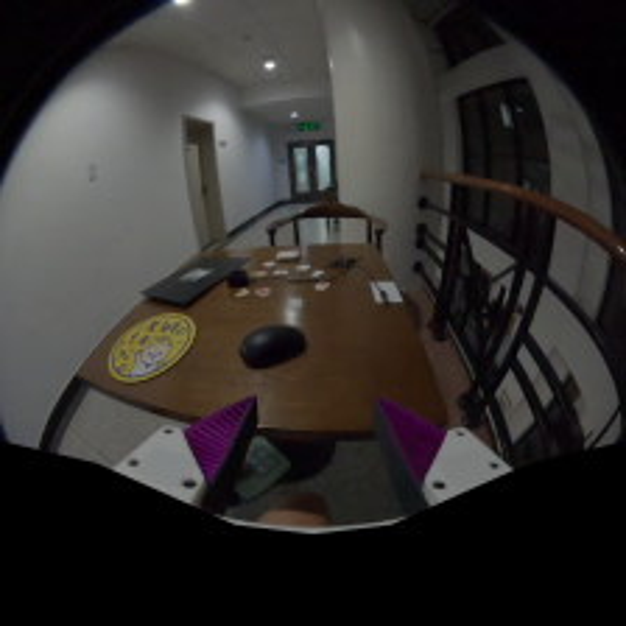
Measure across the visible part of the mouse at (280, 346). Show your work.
Real size ~ 10.8 cm
Opposite edges: (238, 346), (306, 346)
Size in pixels = 306 - 238 = 68 px
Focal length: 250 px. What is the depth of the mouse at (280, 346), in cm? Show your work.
Depth = focal length * real size / size in pixels = 250 * 10.8 / 68 = 39.7 cm
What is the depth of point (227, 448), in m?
0.091
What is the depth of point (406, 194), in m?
1.407
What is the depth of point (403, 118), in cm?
110.8
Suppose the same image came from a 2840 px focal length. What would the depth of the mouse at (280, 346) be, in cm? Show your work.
Depth = focal length * real size / size in pixels = 2840 * 10.8 / 68 = 451.1 cm
